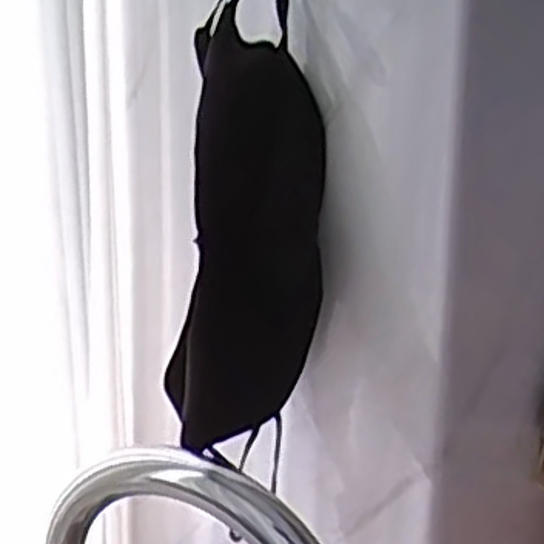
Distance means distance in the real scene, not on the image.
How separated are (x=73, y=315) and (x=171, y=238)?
8.8 cm

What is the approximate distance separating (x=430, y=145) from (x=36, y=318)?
29.6 cm

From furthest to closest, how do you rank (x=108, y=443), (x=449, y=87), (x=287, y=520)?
1. (x=108, y=443)
2. (x=449, y=87)
3. (x=287, y=520)

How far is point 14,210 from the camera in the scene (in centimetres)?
61.9

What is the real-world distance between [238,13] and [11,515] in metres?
0.392

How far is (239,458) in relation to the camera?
0.588 meters

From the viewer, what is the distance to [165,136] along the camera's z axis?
0.627m

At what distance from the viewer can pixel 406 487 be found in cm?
56.3

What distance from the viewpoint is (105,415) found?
0.672m

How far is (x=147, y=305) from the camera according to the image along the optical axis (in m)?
0.679

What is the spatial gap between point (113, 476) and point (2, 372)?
0.837ft

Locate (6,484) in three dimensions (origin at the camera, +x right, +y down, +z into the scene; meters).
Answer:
(-0.199, 0.159, 0.670)

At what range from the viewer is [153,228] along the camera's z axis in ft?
2.156

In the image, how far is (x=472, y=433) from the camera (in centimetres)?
72.1

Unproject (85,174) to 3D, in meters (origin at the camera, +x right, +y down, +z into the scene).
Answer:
(-0.123, -0.064, 0.610)

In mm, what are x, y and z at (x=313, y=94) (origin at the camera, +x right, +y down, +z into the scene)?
(23, -100, 544)

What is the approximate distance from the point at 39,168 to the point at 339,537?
1.015 ft

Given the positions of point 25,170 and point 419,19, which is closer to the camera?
point 419,19

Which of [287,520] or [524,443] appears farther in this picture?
[524,443]

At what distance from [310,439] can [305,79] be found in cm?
22.8

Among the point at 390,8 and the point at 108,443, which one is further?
the point at 108,443

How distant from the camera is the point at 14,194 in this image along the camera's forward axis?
615 millimetres

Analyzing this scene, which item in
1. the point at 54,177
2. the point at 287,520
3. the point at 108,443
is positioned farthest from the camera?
the point at 108,443
